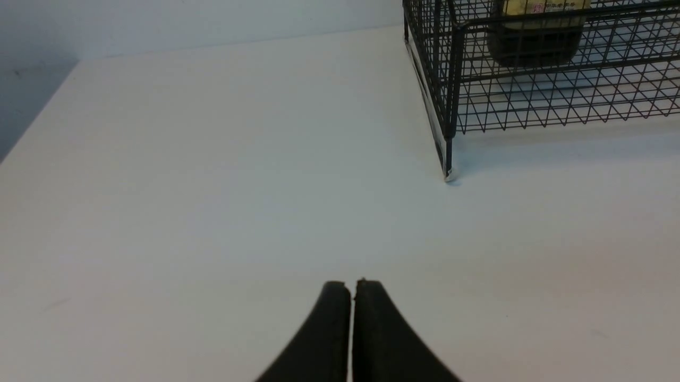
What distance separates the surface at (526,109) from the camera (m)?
0.390 m
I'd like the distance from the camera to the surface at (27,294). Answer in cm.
31.3 cm
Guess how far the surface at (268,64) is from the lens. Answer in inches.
20.4 in
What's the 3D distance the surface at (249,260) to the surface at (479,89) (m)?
0.254 m
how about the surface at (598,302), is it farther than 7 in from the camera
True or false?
True
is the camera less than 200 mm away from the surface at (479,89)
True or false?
False
